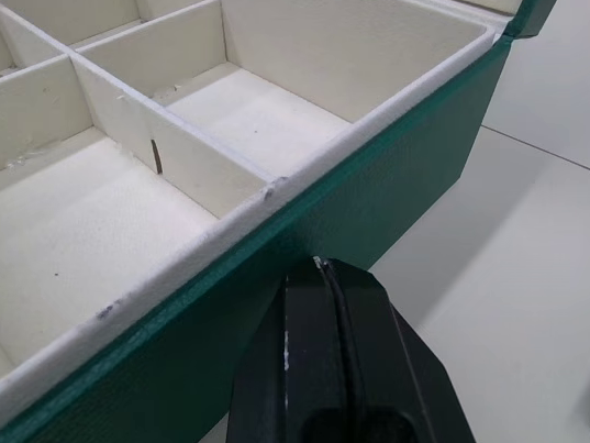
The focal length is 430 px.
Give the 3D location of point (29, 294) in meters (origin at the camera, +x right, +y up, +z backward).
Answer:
(-0.087, -0.024, -0.139)

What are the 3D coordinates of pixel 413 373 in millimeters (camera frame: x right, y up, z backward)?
(17, -22, -62)

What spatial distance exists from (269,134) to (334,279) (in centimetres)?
12.2

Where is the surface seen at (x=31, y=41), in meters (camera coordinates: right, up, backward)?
(-0.118, 0.080, -0.191)

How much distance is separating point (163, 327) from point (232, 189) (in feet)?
0.244

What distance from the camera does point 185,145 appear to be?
146mm

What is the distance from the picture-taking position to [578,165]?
18.6 cm

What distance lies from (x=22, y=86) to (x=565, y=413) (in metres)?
0.213

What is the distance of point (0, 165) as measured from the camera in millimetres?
174

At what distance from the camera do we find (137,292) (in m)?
0.067

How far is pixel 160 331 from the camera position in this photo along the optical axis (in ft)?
0.226

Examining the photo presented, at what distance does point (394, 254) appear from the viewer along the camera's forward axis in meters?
0.151

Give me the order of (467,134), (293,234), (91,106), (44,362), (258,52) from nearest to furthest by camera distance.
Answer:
(44,362), (293,234), (467,134), (91,106), (258,52)

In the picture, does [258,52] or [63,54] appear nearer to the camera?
[63,54]

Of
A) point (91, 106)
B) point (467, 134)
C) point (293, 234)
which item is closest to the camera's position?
point (293, 234)

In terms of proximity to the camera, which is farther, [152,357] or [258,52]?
[258,52]

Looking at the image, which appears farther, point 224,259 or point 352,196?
point 352,196

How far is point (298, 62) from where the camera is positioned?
0.200 meters

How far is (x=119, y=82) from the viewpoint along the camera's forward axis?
0.159 meters

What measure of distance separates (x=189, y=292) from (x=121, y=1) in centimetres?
24.2

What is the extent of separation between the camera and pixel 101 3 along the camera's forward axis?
0.244 metres

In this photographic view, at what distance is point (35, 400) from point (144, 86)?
172 mm

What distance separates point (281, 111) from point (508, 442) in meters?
0.156
